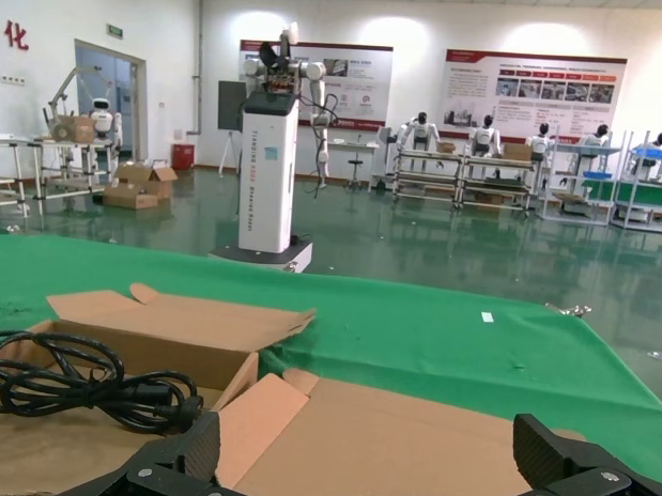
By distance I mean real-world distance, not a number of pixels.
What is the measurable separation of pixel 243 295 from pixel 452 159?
555.6 cm

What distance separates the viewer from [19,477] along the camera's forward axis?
33.2cm

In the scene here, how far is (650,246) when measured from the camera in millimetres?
4545

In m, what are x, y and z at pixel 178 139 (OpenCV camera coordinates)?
(-2.478, -1.761, 6.794)

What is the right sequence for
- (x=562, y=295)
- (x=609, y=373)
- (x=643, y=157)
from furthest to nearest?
(x=643, y=157), (x=562, y=295), (x=609, y=373)

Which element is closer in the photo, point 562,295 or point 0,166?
point 562,295

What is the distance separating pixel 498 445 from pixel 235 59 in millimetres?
7166

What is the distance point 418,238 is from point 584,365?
147.67 inches

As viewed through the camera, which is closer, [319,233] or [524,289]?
[524,289]

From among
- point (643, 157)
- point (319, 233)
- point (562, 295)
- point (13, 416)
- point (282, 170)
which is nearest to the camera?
point (13, 416)

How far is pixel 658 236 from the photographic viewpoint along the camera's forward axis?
496.3 centimetres

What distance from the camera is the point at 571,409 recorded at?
1.535 feet

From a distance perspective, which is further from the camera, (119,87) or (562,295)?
(119,87)

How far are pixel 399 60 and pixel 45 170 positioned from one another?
4877mm

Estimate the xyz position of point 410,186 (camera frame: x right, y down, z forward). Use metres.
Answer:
(1.172, -0.912, 6.210)

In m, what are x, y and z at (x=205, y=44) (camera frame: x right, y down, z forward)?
(-2.005, -3.267, 6.694)

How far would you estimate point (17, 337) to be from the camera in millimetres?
417

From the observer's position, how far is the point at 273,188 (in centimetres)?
255.0

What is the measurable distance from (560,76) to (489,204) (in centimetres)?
206.5

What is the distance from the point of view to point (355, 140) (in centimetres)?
650.8

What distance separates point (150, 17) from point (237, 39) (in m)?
1.264

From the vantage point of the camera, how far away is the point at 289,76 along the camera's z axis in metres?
2.538

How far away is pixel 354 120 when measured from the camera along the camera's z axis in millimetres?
6451
